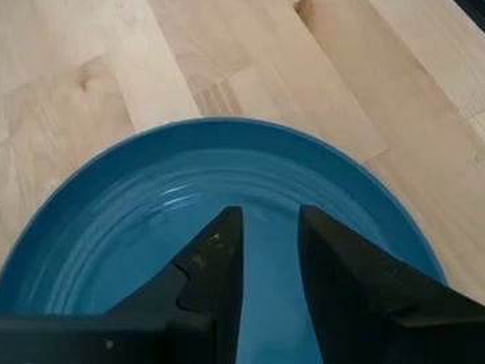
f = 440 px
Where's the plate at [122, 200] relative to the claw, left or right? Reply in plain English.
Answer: Horizontally, the plate at [122, 200] is offset from the gripper to the left.
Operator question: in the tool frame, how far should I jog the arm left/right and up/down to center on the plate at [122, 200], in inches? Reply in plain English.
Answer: In gripper coordinates, pointing the fingers straight at the plate at [122, 200] calls for a shift of 3.2 inches to the left and 2.5 inches down.
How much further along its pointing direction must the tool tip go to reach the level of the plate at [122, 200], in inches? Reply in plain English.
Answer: The approach depth from the fingertips to the plate at [122, 200] is about 6.0 inches.
